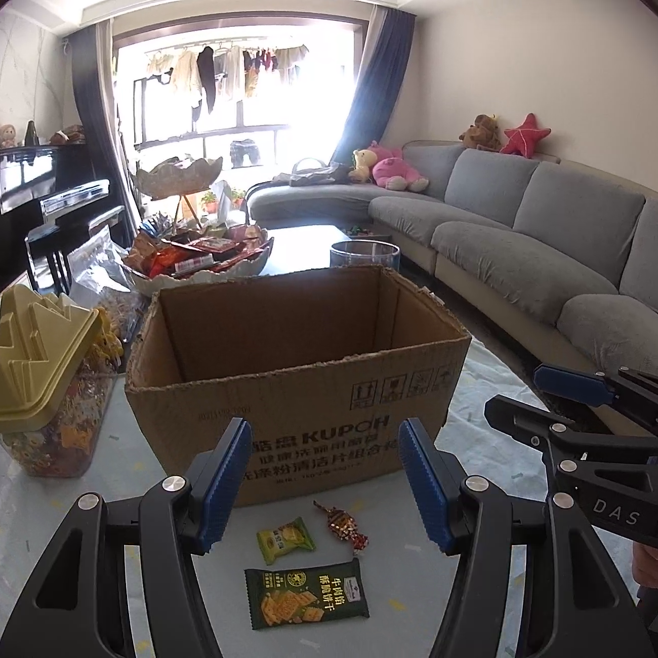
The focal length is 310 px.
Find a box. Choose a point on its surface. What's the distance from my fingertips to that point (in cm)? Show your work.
Where the fingertips would meet: at (324, 425), depth ~ 13.1 cm
Box: at (298, 375), depth ~ 17.1 cm
Forward = object depth - fingertip depth = 17.1 - 13.1 = 4.0 cm
Right of the fingertips ~ -1.4 cm
Down from the fingertips ~ -1.8 cm
Total distance = sqrt(forward**2 + right**2 + down**2) = sqrt(4.0**2 + (-1.4)**2 + (-1.8)**2) = 4.6 cm
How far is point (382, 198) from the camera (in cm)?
169.0
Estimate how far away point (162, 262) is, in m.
0.47
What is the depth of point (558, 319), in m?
0.74
